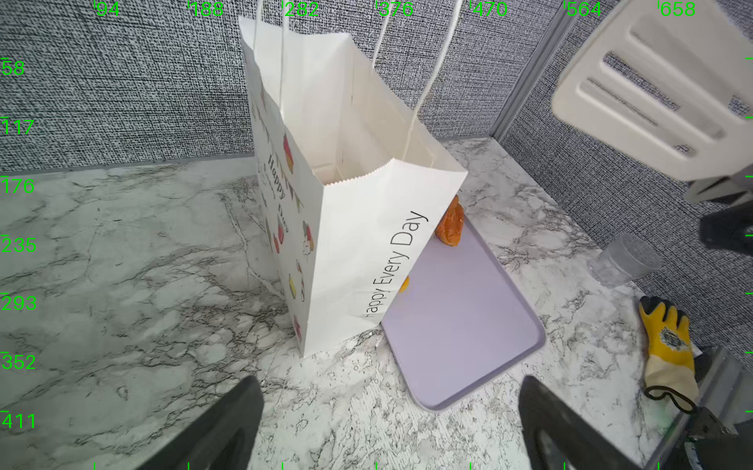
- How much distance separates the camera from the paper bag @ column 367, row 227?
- 19.3cm.
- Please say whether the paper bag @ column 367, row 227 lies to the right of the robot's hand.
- No.
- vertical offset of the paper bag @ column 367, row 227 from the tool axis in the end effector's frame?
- Up by 0.9cm.
